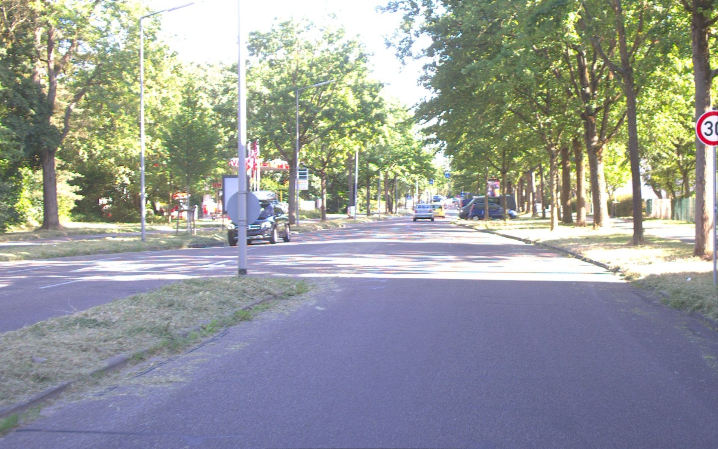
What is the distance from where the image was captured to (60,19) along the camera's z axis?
52.6 m

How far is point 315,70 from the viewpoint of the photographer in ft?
255

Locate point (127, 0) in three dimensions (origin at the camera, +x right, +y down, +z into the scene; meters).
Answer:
(-9.81, -9.33, 54.80)

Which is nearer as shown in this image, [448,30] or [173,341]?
[173,341]

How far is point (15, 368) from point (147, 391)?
3.54 ft

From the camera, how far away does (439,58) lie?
52.9m

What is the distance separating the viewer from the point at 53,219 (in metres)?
57.5

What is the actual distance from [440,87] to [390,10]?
10647 mm

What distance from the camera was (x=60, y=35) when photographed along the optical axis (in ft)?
185

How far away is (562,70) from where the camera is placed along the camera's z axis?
2179 inches

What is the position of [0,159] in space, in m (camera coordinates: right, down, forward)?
(-14.72, -2.50, 53.05)

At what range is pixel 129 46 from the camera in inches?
2196

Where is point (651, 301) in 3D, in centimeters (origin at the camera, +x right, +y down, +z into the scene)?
(447, 123, 1943)

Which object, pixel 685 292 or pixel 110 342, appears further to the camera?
pixel 685 292

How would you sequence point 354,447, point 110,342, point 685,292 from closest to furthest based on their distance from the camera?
point 354,447, point 110,342, point 685,292

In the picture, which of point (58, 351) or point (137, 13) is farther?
point (137, 13)

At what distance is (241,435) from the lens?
829 cm

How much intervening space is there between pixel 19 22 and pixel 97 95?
5.36 m

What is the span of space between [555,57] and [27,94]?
22196 millimetres

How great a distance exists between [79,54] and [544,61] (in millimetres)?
21153

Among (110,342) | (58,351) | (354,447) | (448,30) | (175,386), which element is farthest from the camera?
(448,30)

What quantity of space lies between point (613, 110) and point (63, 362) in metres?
42.4

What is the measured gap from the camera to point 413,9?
5193 centimetres
